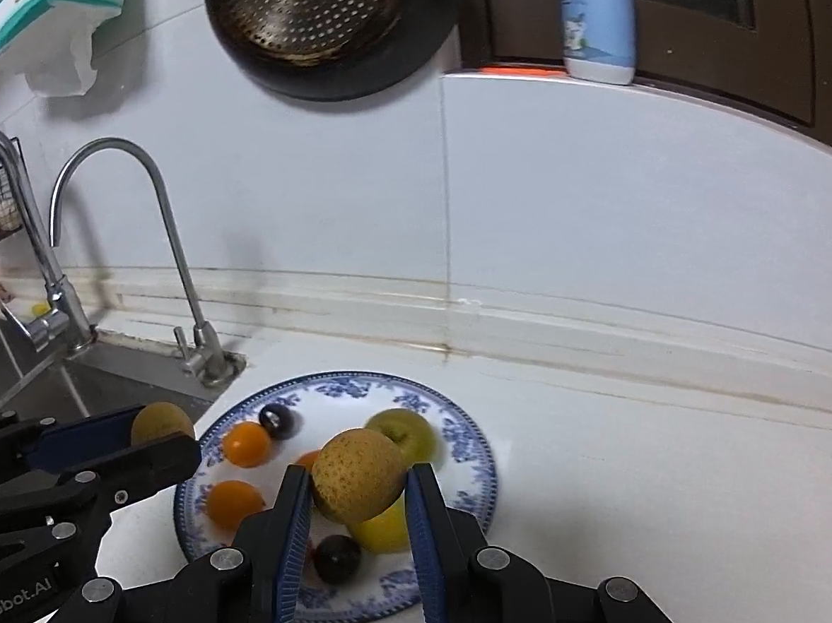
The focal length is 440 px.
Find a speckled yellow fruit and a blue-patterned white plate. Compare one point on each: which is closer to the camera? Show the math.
Speckled yellow fruit: pixel (360, 467), depth ≈ 11.4 cm
Blue-patterned white plate: pixel (329, 404), depth ≈ 35.6 cm
Comparison: 11.4 < 35.6
Closer to the camera: speckled yellow fruit
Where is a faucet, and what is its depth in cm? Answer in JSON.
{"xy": [66, 321], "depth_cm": 50.4}
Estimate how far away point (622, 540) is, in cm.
22.6
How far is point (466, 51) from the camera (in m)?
0.311
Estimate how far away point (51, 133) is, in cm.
45.6
